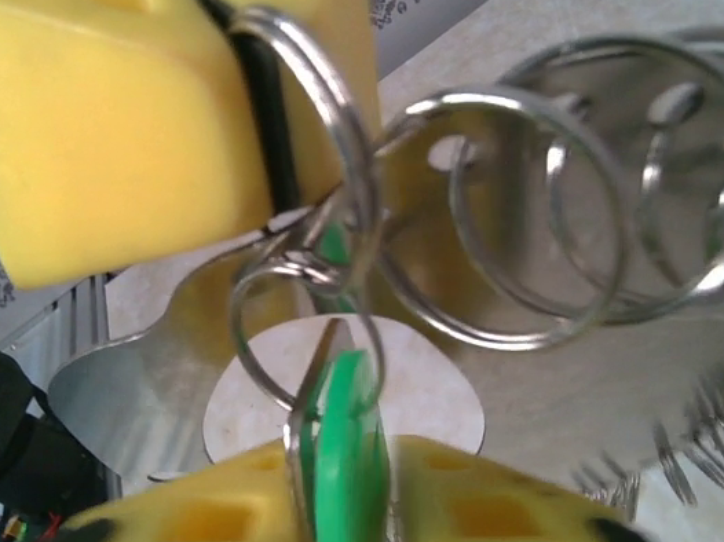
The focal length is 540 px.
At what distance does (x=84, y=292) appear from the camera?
66.5 cm

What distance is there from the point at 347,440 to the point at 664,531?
0.244m

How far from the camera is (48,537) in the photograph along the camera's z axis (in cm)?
41.0

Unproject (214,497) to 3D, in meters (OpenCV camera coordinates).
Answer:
(-0.019, 0.030, 0.071)

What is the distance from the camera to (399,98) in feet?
2.033

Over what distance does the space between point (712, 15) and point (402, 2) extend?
1.184 feet

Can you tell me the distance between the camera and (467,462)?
0.080 metres

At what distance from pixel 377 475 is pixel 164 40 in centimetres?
6.2

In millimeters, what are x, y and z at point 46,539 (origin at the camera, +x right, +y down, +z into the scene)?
(-241, 206, 409)

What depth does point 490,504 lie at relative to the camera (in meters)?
0.072

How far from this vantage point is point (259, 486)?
7.3 centimetres

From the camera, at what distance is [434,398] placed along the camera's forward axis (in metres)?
0.343

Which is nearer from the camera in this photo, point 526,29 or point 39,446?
point 39,446

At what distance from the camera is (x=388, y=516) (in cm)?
8.2

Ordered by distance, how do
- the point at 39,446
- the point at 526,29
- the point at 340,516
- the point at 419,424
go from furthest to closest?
the point at 526,29, the point at 39,446, the point at 419,424, the point at 340,516

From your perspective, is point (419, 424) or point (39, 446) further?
point (39, 446)
